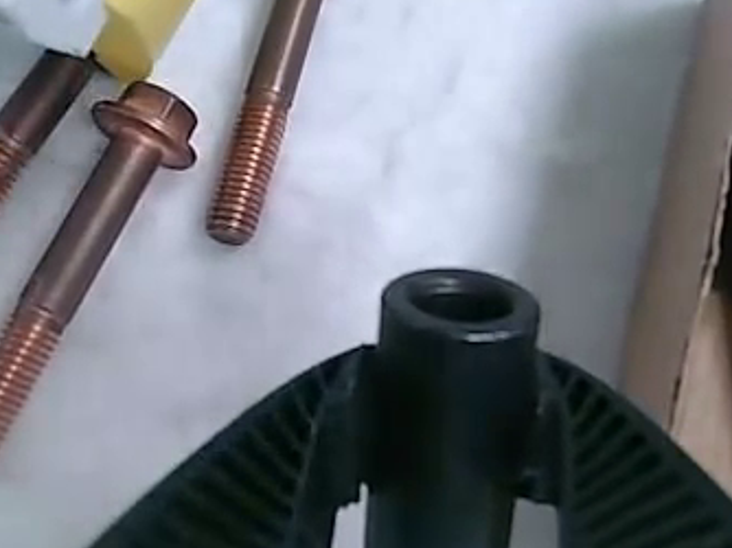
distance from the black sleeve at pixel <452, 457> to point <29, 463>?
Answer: My estimate is 3.6 inches.
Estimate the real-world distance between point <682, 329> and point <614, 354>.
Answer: About 1.7 inches apart.
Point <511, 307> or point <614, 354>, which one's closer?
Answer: Point <511, 307> is closer to the camera.
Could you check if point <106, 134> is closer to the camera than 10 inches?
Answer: Yes.
